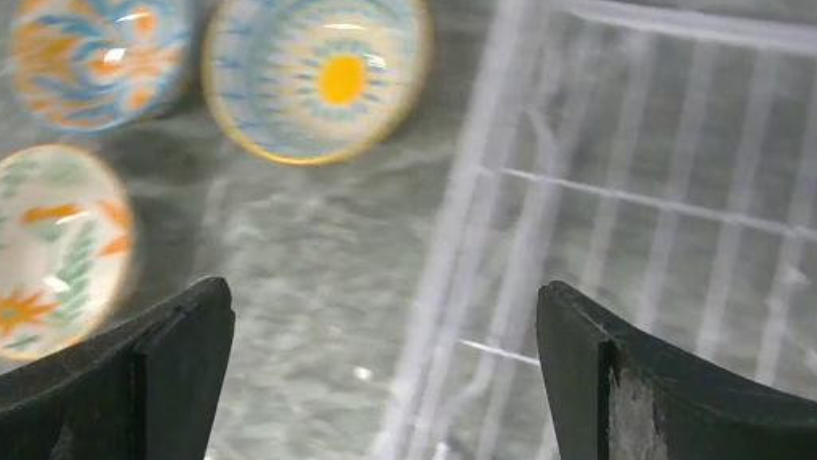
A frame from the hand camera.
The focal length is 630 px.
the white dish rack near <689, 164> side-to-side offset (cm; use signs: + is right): 15.1
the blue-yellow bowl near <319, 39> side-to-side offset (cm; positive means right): -5.1
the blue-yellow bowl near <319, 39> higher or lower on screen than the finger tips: higher
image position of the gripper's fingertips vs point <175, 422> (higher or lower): higher
